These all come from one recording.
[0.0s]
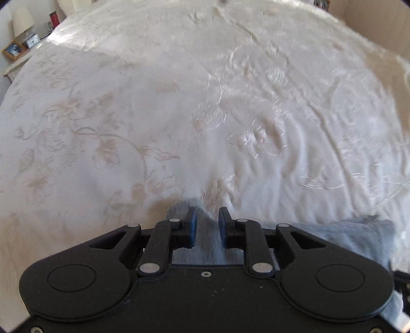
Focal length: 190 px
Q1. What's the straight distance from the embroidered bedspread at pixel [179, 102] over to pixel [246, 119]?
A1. 4.1in

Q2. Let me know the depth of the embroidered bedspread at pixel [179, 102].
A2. 10.8in

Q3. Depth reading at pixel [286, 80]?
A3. 12.5in

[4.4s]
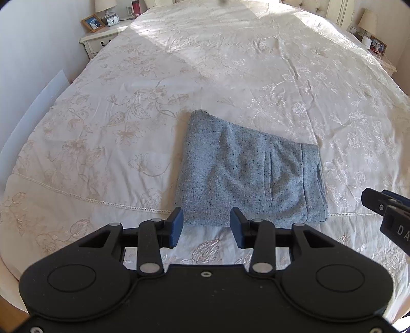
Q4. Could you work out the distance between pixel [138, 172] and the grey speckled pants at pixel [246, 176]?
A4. 8.6in

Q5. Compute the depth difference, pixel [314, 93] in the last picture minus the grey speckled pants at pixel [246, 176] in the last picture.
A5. 6.6in

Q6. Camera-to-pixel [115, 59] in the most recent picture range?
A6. 25.5in

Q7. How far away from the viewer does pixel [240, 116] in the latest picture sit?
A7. 17.8in

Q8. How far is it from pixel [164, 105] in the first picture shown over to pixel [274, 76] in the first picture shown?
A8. 8.5in

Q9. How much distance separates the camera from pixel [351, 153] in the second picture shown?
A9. 15.9in

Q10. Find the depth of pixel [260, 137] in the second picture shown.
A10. 15.4in

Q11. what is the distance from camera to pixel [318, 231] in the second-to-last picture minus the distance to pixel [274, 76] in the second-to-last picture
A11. -5.5in

